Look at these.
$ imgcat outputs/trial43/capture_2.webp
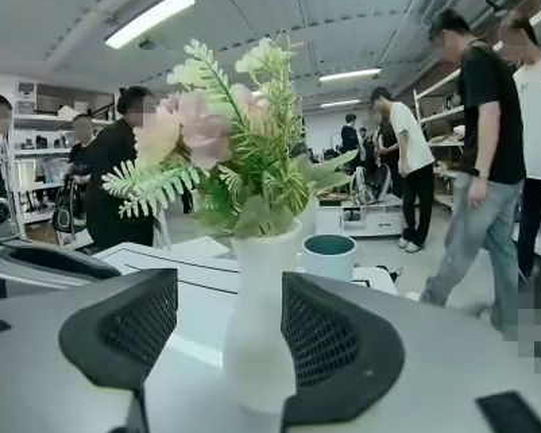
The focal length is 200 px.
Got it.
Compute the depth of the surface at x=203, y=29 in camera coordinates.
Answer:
around 1.9 meters
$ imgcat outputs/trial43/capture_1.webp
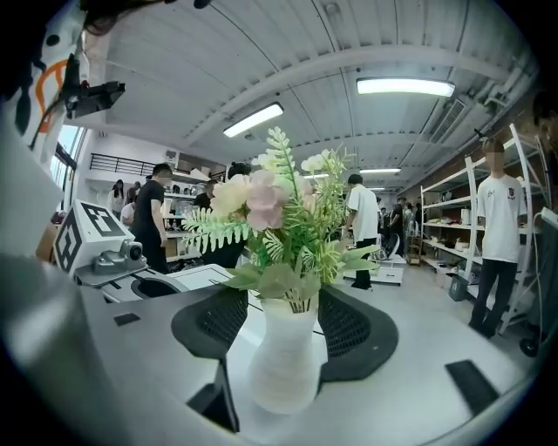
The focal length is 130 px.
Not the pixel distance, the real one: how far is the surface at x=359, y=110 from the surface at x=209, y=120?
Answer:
around 2.7 meters
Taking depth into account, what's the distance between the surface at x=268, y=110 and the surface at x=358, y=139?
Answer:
around 2.2 meters
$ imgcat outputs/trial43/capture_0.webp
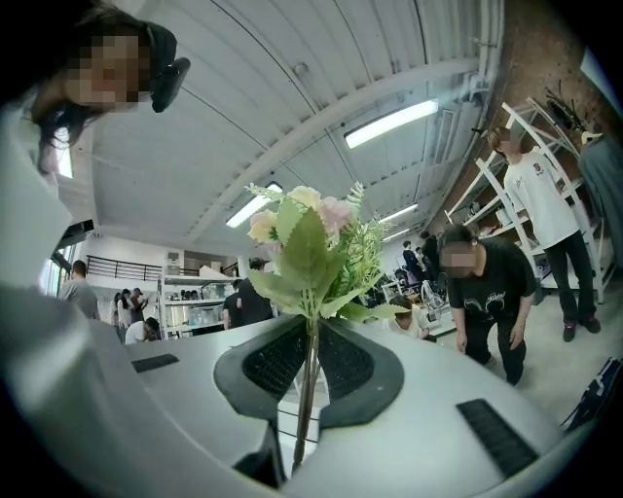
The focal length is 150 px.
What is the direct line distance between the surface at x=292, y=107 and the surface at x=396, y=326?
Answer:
around 2.4 meters
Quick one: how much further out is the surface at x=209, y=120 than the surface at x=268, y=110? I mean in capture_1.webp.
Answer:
around 0.4 meters
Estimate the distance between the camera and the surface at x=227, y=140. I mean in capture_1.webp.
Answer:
around 2.8 meters
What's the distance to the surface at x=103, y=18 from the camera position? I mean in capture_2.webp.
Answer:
around 1.0 meters
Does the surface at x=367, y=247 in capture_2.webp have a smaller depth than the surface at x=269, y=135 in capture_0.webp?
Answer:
nope
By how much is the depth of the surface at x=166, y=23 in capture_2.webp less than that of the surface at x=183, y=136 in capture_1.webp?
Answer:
0.8 meters
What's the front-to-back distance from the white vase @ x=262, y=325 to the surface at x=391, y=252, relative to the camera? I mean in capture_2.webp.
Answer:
around 1.8 meters
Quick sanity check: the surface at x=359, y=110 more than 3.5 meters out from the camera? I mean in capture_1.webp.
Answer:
nope
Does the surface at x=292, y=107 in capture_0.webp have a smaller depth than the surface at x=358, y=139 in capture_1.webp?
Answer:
yep
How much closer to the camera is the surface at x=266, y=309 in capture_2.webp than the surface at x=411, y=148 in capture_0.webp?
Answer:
1.9 meters
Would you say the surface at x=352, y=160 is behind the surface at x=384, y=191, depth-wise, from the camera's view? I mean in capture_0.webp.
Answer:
nope
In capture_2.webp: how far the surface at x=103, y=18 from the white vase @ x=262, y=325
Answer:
around 2.7 meters
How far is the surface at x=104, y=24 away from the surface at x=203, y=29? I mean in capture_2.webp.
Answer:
around 1.3 meters
